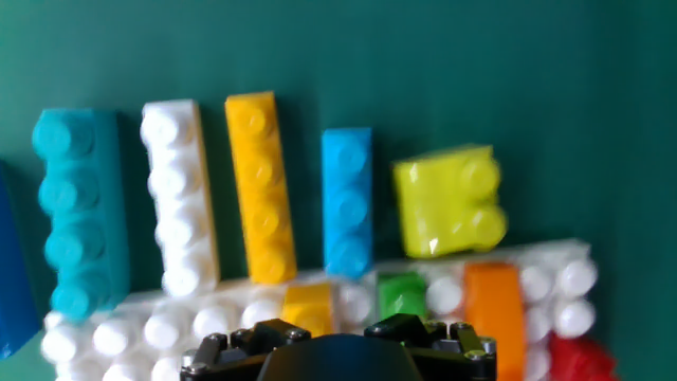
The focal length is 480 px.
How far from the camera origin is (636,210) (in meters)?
0.38

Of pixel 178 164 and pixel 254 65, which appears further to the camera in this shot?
pixel 254 65

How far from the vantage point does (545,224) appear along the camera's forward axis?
37.4cm

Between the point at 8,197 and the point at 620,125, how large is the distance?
44.8 cm

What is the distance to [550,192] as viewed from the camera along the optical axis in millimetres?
370

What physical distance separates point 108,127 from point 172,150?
0.163 ft

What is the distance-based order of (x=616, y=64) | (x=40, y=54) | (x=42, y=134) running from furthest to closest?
1. (x=616, y=64)
2. (x=40, y=54)
3. (x=42, y=134)

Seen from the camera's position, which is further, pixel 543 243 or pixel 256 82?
pixel 543 243

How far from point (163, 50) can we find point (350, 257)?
7.46 inches

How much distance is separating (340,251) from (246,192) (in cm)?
7.3

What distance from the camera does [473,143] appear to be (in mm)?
358

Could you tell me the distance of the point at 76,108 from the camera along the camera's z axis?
328mm

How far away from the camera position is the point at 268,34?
1.087 feet

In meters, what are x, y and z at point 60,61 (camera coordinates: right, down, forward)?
(-0.189, -0.091, 0.322)

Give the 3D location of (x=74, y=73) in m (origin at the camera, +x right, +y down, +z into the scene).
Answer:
(-0.181, -0.084, 0.324)

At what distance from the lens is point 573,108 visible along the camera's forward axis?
1.180 feet

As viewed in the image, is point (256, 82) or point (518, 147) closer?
point (256, 82)

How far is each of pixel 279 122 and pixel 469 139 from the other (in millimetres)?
141

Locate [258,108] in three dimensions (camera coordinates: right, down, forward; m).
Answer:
(-0.053, -0.056, 0.302)

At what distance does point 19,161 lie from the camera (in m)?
0.33

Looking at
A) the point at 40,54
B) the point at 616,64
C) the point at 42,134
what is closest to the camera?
the point at 42,134

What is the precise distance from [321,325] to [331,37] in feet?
0.64

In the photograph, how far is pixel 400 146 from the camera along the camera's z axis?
1.158 feet
